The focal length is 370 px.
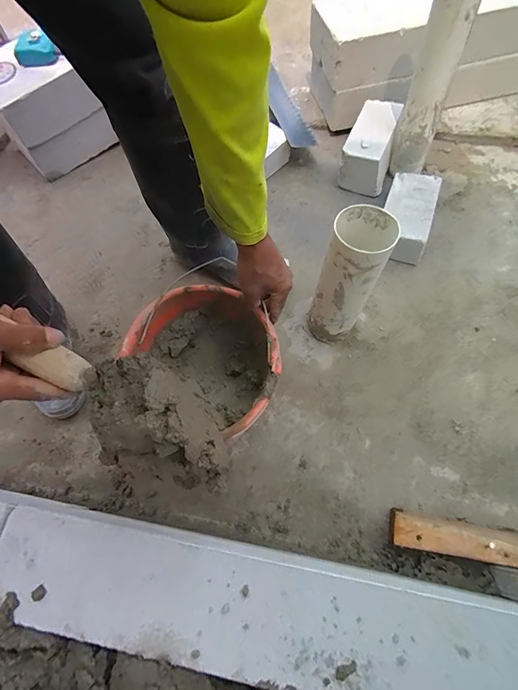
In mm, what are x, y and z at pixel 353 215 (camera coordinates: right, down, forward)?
(139, -190, 546)

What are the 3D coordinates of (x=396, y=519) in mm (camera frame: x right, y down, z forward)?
(206, 262, 559)

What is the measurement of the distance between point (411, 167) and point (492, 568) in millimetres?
797

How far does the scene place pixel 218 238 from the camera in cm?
72.9

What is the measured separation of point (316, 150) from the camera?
1021 millimetres

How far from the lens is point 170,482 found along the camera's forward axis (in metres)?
0.612

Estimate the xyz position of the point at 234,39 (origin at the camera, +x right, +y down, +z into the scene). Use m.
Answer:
(-0.018, -0.220, 0.269)

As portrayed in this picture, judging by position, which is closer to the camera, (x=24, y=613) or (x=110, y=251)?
(x=24, y=613)

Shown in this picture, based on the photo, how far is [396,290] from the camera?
0.780 meters

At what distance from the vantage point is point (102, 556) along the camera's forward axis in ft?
1.236

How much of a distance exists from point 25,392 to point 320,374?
49.2cm

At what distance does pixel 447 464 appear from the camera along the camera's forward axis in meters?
0.622

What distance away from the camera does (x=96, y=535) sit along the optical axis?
0.385 m

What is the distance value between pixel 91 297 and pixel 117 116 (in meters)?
0.378

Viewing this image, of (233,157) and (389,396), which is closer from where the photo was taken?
(233,157)

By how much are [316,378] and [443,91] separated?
610 millimetres

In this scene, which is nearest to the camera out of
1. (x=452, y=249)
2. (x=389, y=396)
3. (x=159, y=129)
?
(x=159, y=129)

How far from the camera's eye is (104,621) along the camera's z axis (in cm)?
35.1

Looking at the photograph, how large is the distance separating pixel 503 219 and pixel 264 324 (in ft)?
2.148

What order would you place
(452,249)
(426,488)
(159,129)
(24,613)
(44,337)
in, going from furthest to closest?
(452,249), (426,488), (159,129), (24,613), (44,337)

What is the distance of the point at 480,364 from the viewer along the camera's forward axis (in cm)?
69.1

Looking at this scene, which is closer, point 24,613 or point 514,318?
point 24,613

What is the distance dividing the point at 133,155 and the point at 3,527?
0.518m
